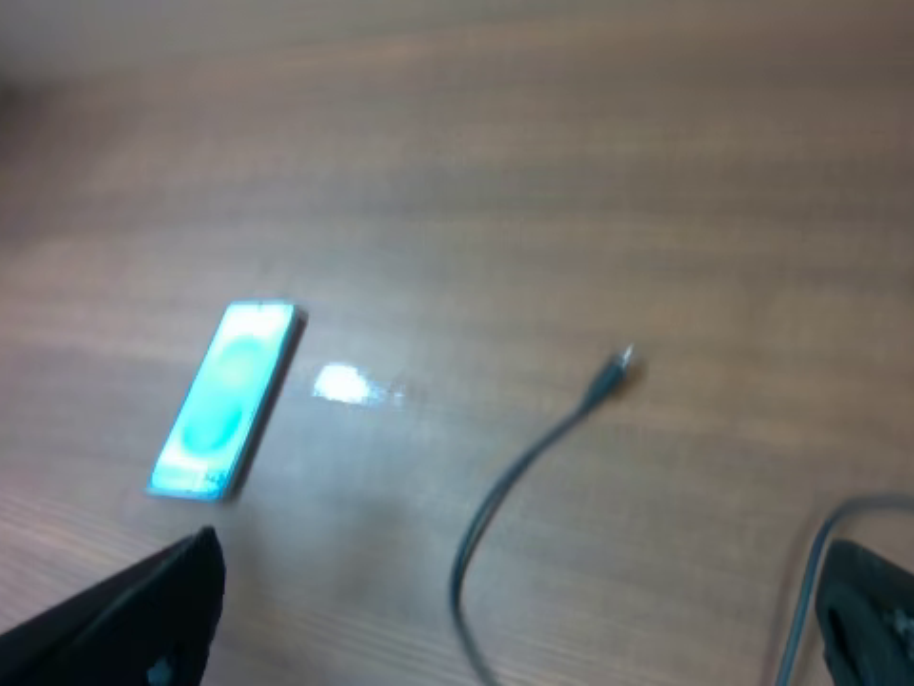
Q1. Along its longest axis, how long is the phone at (212, 441)?
A1. 14.7 centimetres

Q2. what is distance of the phone at (212, 441) to the camera
A2. 40.9 centimetres

